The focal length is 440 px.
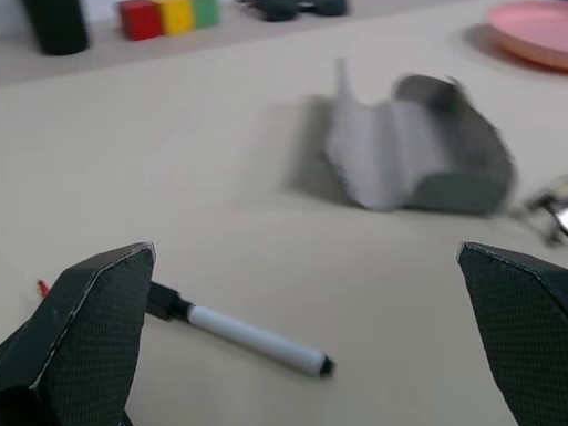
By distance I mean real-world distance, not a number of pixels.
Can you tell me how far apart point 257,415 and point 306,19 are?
0.562 meters

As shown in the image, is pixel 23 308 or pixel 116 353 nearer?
pixel 116 353

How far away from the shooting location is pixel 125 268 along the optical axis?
0.279 feet

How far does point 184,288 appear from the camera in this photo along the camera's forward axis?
0.221m

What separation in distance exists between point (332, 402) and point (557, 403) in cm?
11.7

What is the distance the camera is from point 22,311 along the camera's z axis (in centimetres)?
20.7

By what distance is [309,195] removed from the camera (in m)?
0.284

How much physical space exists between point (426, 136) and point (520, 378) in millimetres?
282

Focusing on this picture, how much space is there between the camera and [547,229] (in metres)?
0.261

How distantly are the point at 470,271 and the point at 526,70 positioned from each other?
0.448 meters

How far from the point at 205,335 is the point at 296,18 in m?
0.531

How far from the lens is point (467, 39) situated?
0.537 metres

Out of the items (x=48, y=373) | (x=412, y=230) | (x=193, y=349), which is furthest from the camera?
(x=412, y=230)

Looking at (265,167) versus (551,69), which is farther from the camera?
(551,69)

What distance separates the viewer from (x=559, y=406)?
0.225 feet

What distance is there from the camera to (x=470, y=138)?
311mm

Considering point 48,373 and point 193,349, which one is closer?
point 48,373

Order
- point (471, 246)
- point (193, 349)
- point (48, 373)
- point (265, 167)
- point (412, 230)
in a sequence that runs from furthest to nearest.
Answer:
point (265, 167), point (412, 230), point (193, 349), point (471, 246), point (48, 373)

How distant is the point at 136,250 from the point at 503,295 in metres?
0.075

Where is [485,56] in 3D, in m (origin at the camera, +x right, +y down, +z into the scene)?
(0.222, -0.173, 0.490)

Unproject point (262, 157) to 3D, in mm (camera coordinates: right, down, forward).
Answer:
(-15, -40, 319)

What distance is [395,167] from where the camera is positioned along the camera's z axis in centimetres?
30.2

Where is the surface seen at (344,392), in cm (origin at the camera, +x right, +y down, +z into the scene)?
(2.5, 7.3, 17.8)
